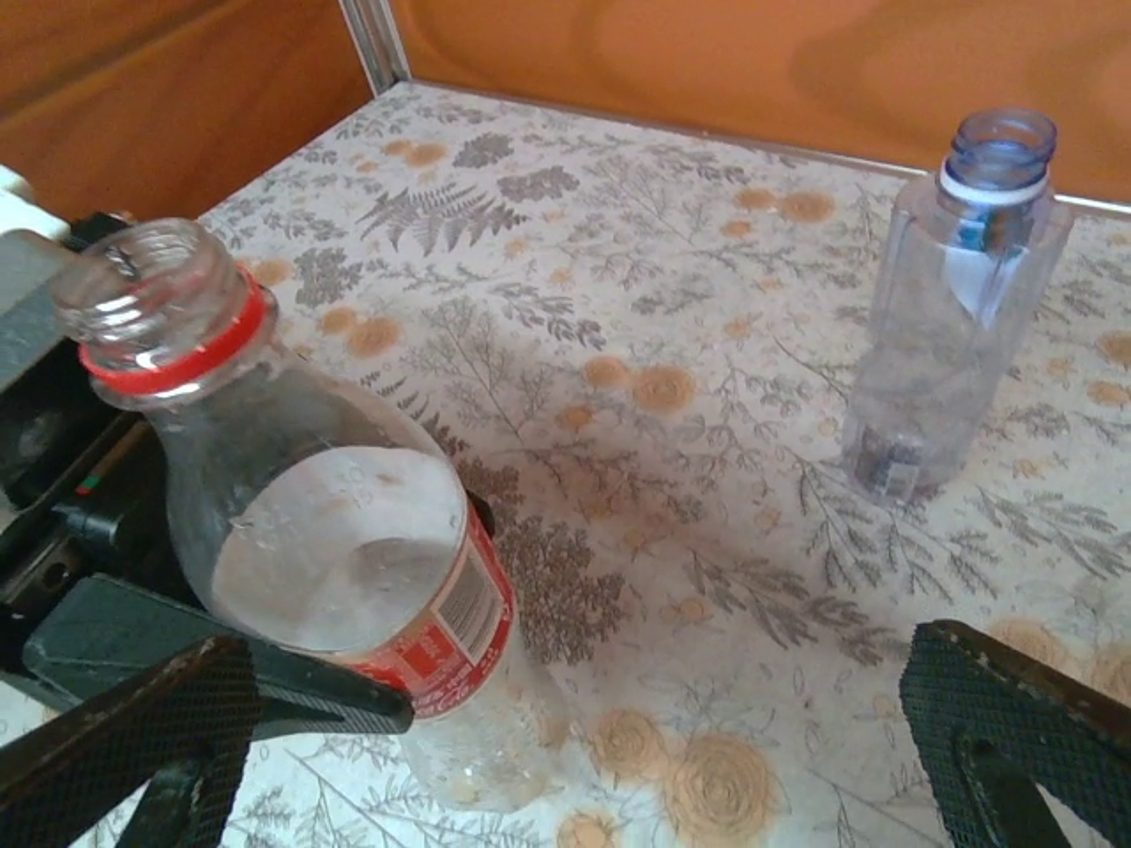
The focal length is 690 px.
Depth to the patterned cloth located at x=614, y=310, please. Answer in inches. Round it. Around 18 in.
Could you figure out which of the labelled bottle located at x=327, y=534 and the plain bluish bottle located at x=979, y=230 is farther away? The plain bluish bottle is more distant.
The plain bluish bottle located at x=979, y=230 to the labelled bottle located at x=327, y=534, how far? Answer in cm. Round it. Around 22 cm, point to point.
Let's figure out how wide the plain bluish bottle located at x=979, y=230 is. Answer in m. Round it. Around 0.06 m, I'd say.
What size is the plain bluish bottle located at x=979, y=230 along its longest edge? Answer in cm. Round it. close to 17 cm
